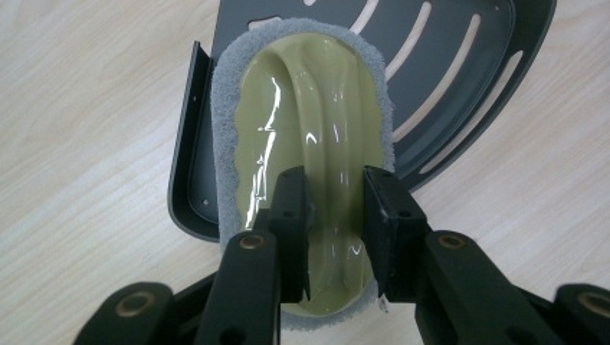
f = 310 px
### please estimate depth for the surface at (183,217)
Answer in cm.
Approximately 20.7 cm

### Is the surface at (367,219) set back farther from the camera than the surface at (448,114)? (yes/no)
No

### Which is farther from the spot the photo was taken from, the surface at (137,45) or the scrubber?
The surface at (137,45)

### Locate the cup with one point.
I can't spot any cup.

